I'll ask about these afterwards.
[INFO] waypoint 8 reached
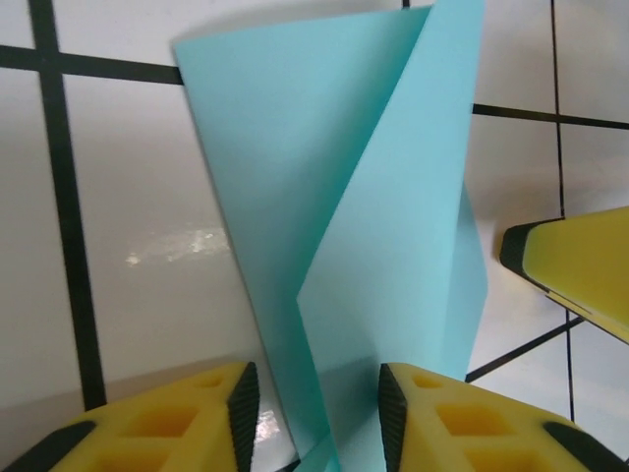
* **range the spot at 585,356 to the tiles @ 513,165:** 12 cm
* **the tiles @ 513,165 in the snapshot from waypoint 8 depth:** 16 cm
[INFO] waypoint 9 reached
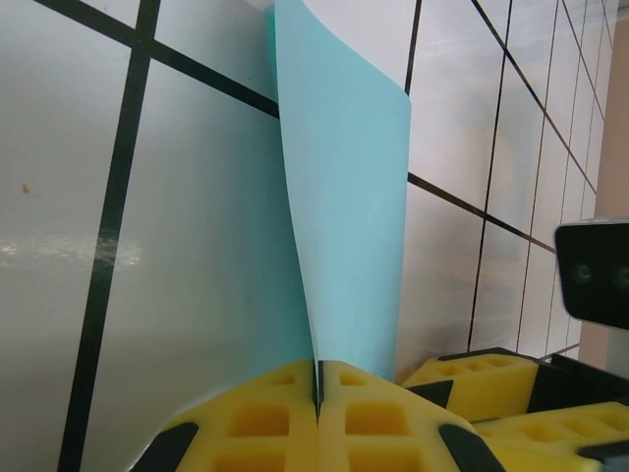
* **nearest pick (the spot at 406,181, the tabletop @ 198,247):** the tabletop @ 198,247
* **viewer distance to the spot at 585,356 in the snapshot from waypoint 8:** 20 cm
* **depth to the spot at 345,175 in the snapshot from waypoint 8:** 11 cm
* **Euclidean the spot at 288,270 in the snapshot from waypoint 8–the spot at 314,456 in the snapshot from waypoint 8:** 5 cm
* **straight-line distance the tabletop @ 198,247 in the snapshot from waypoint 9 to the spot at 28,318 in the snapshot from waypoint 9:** 4 cm
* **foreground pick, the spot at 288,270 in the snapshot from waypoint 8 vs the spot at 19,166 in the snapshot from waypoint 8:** the spot at 19,166 in the snapshot from waypoint 8
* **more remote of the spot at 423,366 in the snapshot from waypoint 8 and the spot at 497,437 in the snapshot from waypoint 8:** the spot at 423,366 in the snapshot from waypoint 8
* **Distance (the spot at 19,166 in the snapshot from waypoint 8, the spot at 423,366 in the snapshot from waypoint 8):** 11 cm
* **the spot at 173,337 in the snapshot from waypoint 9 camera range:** 9 cm
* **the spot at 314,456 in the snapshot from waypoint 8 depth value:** 11 cm
